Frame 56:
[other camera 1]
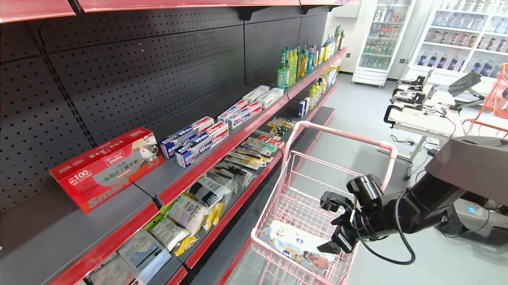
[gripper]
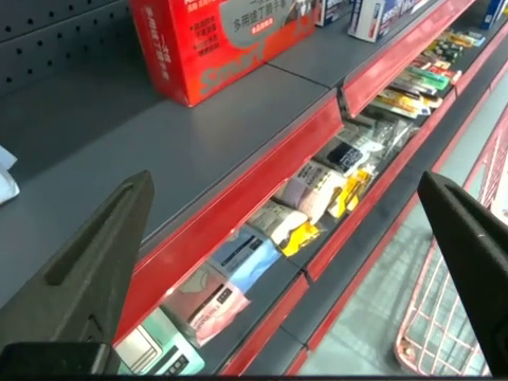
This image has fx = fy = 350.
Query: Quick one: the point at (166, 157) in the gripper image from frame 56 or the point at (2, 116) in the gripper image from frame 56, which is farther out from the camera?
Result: The point at (2, 116) in the gripper image from frame 56
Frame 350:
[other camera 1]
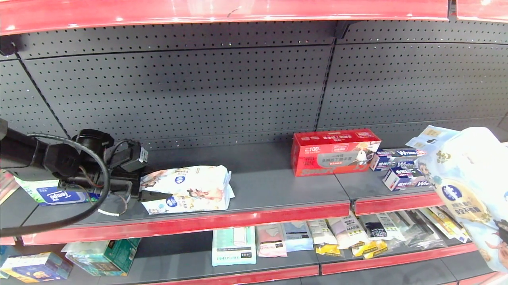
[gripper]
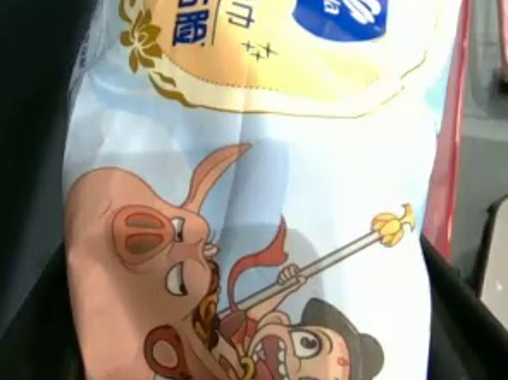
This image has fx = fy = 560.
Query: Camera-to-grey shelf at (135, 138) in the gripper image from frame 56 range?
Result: 34.3 cm
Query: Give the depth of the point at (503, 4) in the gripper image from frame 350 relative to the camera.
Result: 125.0 cm
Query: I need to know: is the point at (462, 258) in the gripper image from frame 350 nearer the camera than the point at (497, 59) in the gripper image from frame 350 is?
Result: Yes
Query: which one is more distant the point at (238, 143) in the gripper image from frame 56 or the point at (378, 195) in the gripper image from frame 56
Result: The point at (378, 195) in the gripper image from frame 56
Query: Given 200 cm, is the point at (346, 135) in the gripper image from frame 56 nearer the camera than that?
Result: Yes
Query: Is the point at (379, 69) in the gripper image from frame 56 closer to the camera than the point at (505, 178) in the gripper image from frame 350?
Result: Yes
